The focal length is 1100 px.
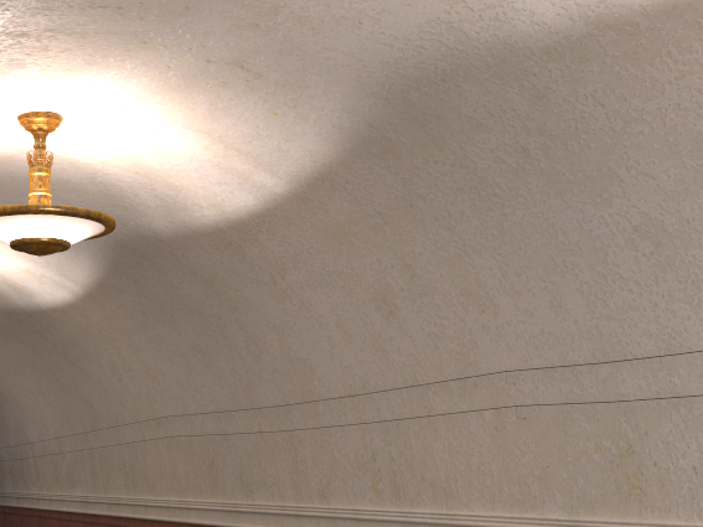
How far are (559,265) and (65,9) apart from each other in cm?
311

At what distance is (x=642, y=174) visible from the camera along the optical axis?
18.6ft

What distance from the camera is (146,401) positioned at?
500 inches

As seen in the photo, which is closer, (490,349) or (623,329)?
(623,329)

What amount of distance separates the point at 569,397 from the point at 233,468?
16.8 feet

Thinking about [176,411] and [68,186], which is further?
[176,411]

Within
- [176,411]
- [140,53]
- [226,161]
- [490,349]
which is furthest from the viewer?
[176,411]

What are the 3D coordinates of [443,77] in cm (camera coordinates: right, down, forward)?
(48, -99, 594)

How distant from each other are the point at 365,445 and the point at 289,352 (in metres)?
1.13

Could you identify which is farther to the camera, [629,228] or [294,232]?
[294,232]

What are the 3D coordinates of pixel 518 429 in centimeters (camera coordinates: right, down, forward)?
(110, 109, 727)

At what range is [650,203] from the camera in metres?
5.75

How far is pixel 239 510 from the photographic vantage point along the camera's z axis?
1092 cm

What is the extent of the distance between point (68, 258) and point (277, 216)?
3.72 metres

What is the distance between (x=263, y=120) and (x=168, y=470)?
6684 mm

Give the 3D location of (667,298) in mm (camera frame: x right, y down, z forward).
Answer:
(1680, 188, 5976)

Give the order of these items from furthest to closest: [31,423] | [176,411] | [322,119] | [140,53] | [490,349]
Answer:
[31,423] > [176,411] > [490,349] > [322,119] > [140,53]

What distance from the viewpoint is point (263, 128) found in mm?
7147

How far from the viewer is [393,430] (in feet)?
28.0

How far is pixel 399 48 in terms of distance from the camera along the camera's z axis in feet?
19.2

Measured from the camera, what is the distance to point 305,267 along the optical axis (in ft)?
27.9

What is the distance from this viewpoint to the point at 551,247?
6.46 metres

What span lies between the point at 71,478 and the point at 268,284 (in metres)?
8.23
